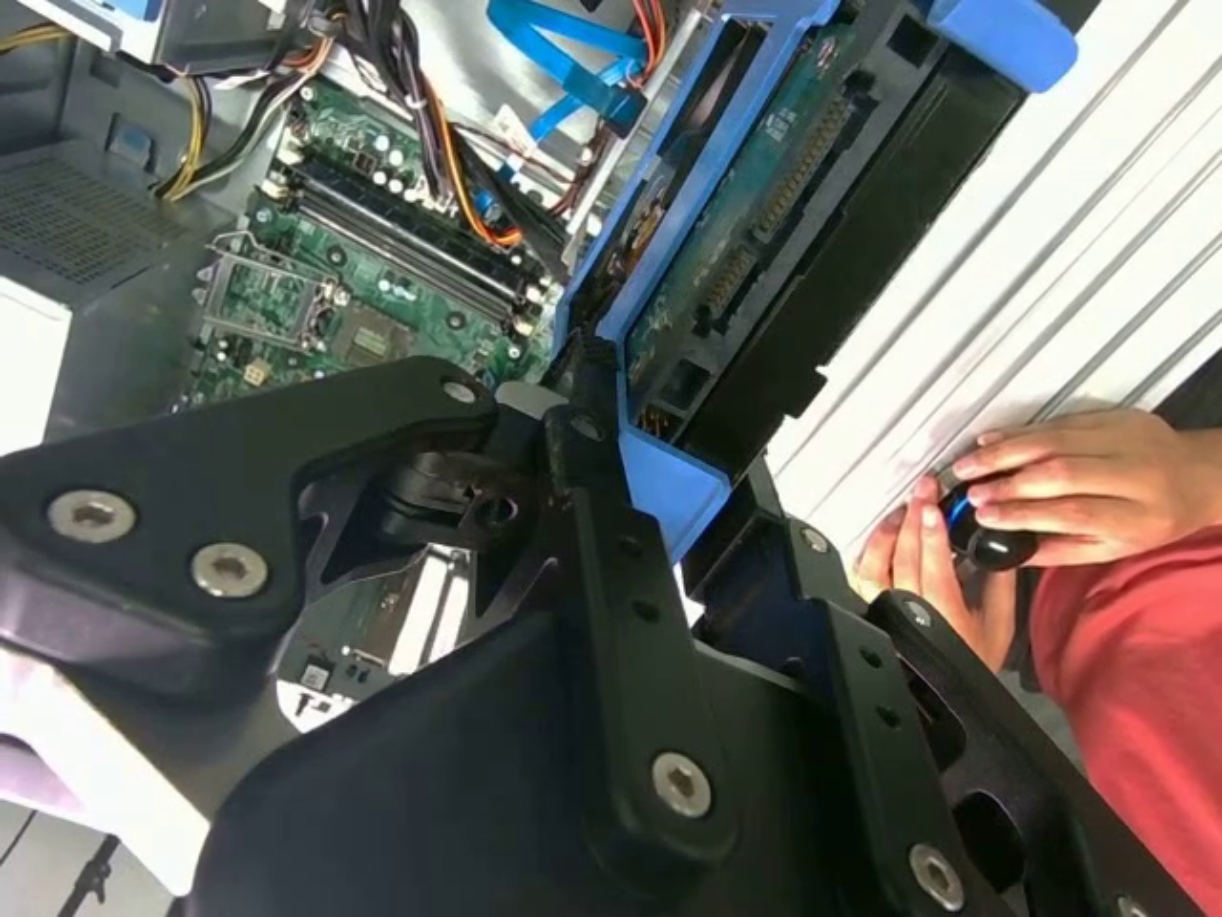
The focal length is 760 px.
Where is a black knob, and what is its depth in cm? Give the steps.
Position in the image: (990, 549)
Edges: (946, 497), (1019, 565)
Size in the image = sqrt((1019 - 946)**2 + (565 - 497)**2) = 100 px
Real size ~ 6.1 cm
Distance from the camera = focal length * real size / size in the image = 760 * 6.1 / 100 = 46.4 cm
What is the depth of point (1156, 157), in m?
0.41
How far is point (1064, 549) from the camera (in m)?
0.48
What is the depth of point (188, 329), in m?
0.44
